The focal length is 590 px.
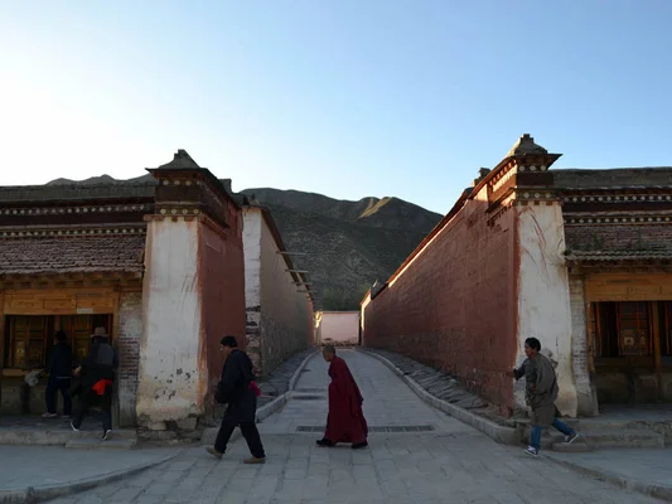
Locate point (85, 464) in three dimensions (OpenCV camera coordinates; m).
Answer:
(-3.12, 2.64, 7.30)

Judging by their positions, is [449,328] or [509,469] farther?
[449,328]

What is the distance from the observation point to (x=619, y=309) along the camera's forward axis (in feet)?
35.2

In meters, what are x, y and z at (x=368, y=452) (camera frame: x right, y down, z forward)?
(0.44, 2.71, 7.95)

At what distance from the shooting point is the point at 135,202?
34.3 feet

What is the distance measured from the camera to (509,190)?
927 cm

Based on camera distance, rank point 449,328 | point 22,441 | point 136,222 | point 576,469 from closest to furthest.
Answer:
point 576,469, point 22,441, point 136,222, point 449,328

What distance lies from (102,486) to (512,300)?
240 inches

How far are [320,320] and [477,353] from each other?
36948 millimetres

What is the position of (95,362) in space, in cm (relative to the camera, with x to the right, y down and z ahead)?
(-352, 161, 858)

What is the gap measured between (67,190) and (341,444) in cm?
704

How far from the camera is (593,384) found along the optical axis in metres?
9.07

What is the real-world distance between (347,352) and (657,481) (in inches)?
1094

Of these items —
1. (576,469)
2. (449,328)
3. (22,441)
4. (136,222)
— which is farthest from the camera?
(449,328)

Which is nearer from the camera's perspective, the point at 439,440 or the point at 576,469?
the point at 576,469

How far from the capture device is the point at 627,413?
30.5 ft

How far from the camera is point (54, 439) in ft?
28.0

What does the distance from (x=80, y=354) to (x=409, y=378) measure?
8.74m

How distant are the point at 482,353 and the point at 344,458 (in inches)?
165

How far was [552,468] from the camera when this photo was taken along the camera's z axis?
709 cm

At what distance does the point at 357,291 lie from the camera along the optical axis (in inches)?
2674

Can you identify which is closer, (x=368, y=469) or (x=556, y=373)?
(x=368, y=469)

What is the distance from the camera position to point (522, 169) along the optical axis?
9.15 metres
